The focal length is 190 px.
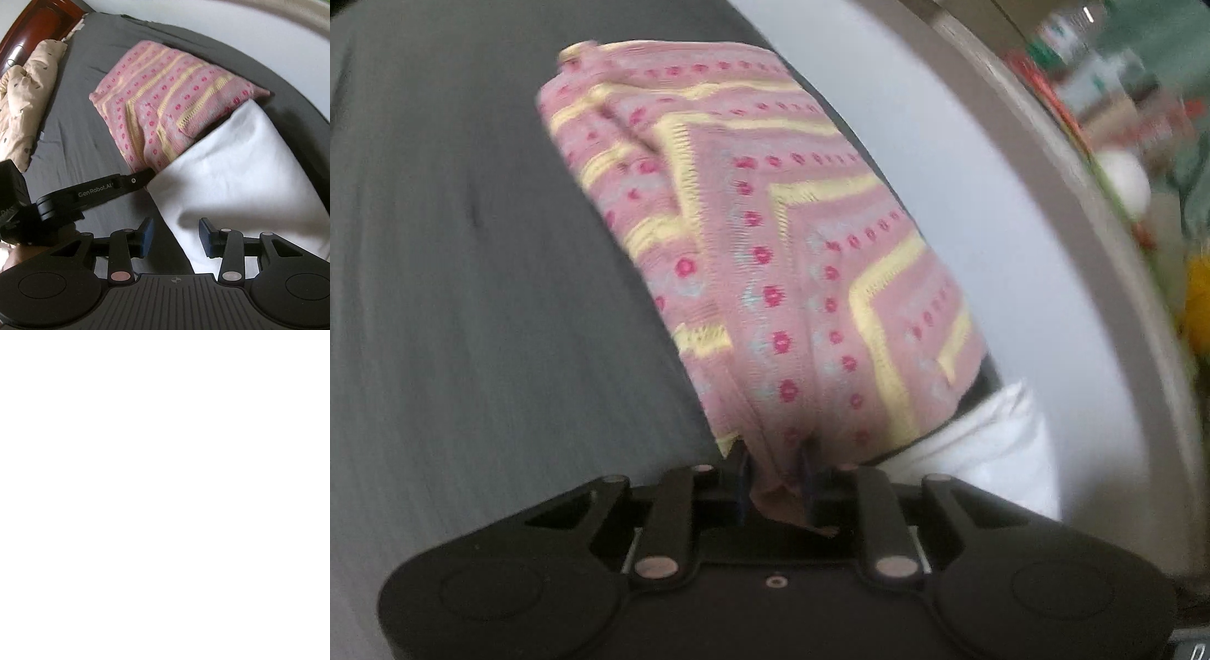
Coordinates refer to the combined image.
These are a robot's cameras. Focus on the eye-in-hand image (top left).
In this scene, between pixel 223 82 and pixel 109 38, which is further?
pixel 109 38

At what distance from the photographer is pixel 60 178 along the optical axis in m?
0.438

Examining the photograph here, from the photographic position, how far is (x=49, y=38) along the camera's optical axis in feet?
3.709

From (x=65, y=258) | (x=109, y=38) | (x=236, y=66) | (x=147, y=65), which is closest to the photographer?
(x=65, y=258)

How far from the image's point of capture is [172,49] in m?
0.294

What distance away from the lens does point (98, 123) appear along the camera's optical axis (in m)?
0.399

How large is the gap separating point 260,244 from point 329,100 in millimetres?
193

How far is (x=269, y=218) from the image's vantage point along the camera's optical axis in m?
0.134

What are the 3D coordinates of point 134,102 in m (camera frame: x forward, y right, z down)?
(0.282, -0.047, -0.096)

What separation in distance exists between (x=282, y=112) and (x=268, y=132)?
8.7cm

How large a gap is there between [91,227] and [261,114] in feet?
1.047

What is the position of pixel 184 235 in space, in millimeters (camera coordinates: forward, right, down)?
(172, 18, 68)

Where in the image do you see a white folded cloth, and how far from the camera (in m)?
(247, 178), 0.150 m

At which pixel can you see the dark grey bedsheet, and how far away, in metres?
(74,132), 0.458 metres

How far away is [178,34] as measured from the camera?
0.347m

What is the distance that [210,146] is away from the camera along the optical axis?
0.565ft

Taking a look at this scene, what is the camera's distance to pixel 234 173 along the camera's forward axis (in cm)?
15.7

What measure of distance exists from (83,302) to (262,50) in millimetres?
299

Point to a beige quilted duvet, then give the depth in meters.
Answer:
[21, 112], 0.592 meters

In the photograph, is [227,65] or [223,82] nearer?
[223,82]
